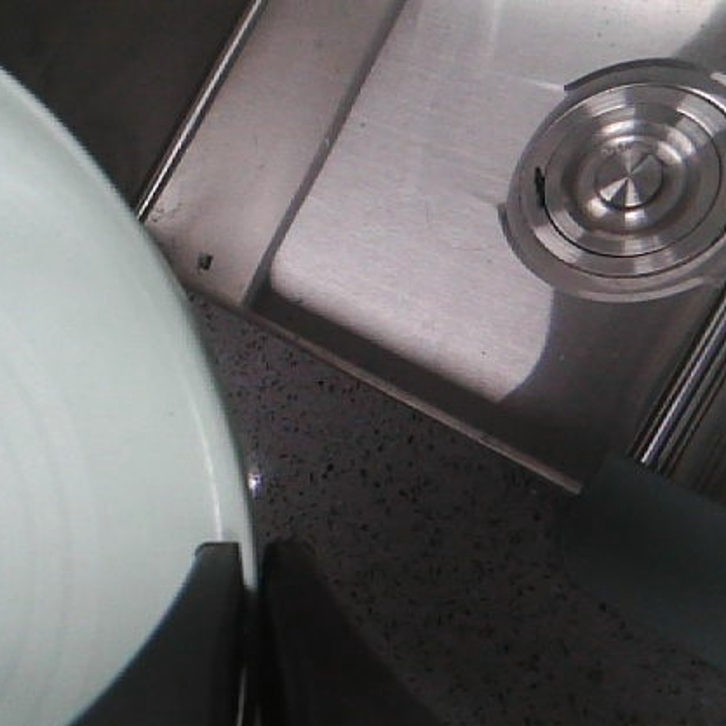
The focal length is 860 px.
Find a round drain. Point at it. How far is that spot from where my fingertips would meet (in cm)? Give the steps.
Where the fingertips would meet: pixel (258, 603), depth ~ 12.0 cm
Round drain: pixel (638, 181), depth ~ 47.0 cm
Ahead = object depth - fingertip depth = 47.0 - 12.0 = 35.0 cm
Right of the fingertips ~ 20.6 cm
Down from the fingertips ~ -14.3 cm
Straight-line distance = sqrt(ahead**2 + right**2 + down**2) = sqrt(35.0**2 + 20.6**2 + (-14.3)**2) = 43.1 cm
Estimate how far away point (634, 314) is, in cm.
45.4
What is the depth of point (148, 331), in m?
0.137
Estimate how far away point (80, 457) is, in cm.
14.2
